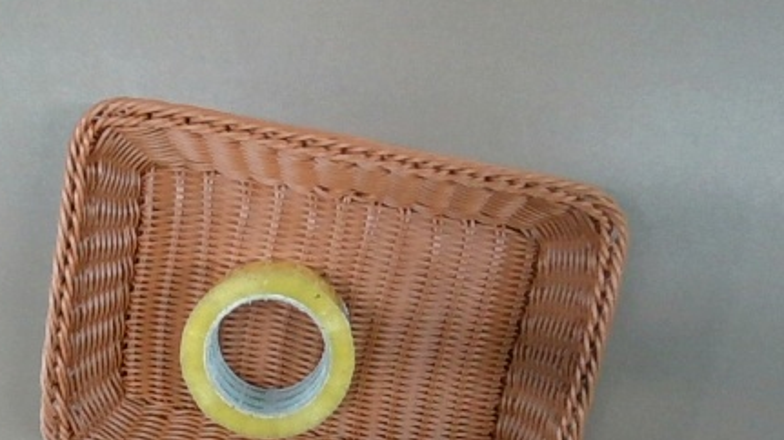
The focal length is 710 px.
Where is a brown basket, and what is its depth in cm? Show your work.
Location: (472, 270)
Edge pixels: (55, 272), (594, 378)
Span in the image = √((594 - 55)² + (378 - 272)²) = 549 px
Real span ≈ 34.3 cm
Depth = focal length · real span / span in the image = 710 · 34.3 / 549 = 44.4 cm
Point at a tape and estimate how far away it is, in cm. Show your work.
Location: (259, 413)
Edge pixels: (267, 262), (267, 437)
Span in the image = 437 - 262 = 175 px
Real span ≈ 11.5 cm
Depth = focal length · real span / span in the image = 710 · 11.5 / 175 = 46.7 cm
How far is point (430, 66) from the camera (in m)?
0.47
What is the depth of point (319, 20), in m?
0.47
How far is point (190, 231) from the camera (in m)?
0.49
